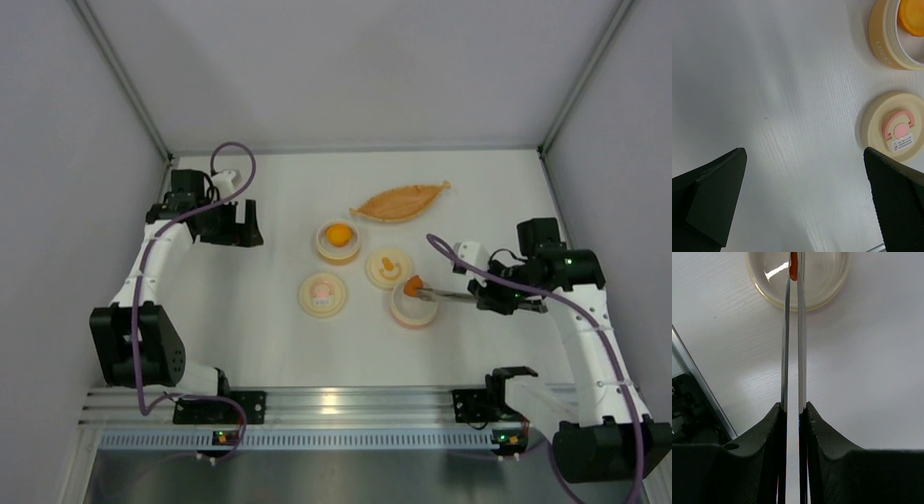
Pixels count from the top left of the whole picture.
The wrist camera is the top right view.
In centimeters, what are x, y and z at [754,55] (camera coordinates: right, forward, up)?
(-5.4, 25.3, 8.7)

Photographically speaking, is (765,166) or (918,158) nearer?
(765,166)

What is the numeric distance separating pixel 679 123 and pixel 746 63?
0.110 meters

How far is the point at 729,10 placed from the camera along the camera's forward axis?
23.6cm

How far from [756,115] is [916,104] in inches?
9.35

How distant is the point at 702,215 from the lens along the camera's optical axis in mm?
89

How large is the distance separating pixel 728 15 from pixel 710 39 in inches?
1.38

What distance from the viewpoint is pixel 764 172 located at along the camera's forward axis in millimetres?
291

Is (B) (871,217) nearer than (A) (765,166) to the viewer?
No

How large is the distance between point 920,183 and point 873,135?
0.231 metres

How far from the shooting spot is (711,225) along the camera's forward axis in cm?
9.8

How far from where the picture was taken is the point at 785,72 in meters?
0.266

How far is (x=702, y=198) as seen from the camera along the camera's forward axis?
8.9 cm

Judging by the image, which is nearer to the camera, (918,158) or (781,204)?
(781,204)

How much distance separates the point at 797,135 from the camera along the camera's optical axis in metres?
0.290

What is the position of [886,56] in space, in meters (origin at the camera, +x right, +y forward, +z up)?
(0.115, 0.262, 0.090)

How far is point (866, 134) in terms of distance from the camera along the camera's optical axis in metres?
0.300

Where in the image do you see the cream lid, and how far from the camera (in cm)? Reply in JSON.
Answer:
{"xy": [895, 126], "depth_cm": 30.3}
